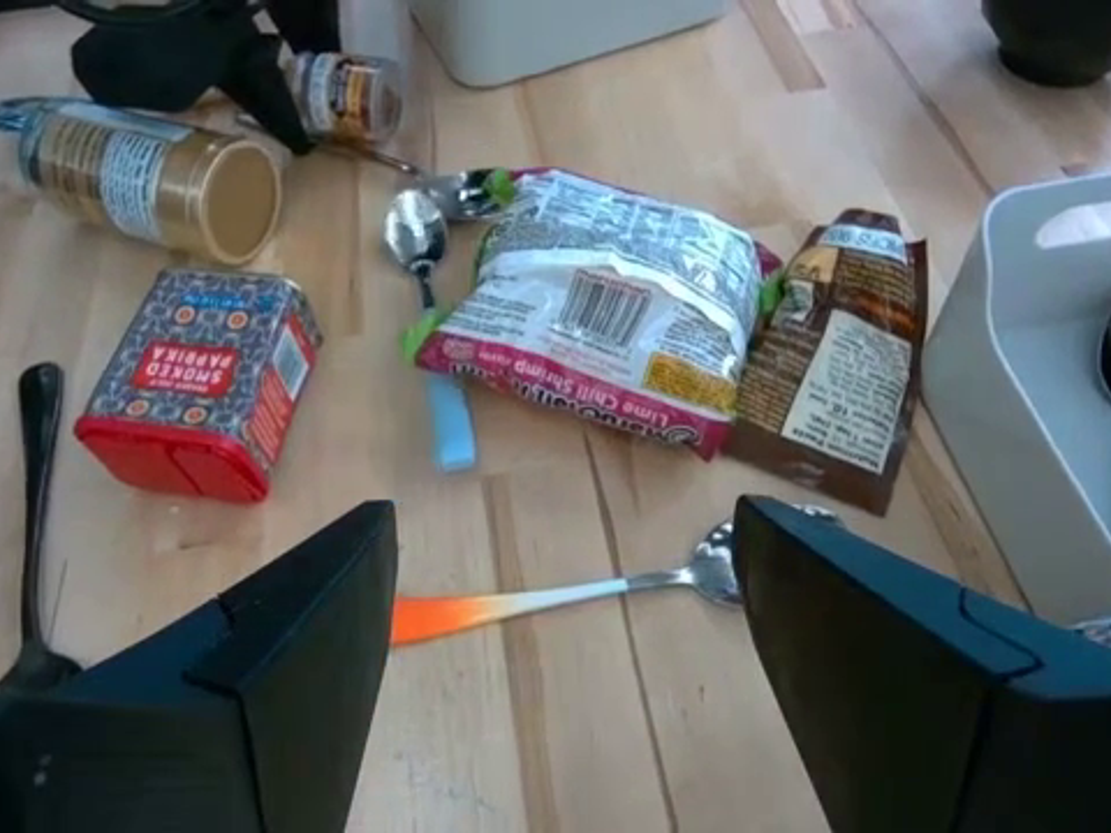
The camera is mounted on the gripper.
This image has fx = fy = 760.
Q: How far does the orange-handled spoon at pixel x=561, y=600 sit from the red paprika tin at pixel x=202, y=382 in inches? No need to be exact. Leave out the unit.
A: 6
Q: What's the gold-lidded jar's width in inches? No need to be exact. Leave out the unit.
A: 2
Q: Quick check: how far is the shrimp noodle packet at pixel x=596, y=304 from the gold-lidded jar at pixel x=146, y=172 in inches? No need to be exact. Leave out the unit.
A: 8
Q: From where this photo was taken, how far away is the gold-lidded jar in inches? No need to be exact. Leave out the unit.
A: 13
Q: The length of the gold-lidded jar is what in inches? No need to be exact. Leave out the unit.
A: 5
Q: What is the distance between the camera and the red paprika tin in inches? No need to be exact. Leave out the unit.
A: 11
